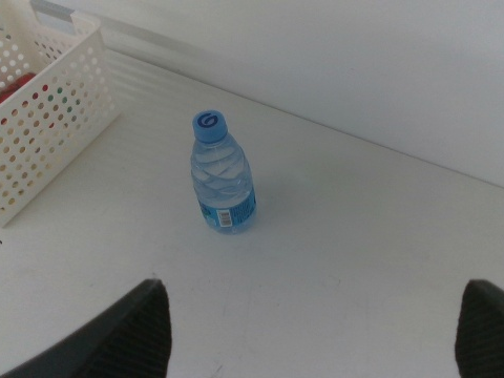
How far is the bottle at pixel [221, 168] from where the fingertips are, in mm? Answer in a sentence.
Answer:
Distance is 369mm.
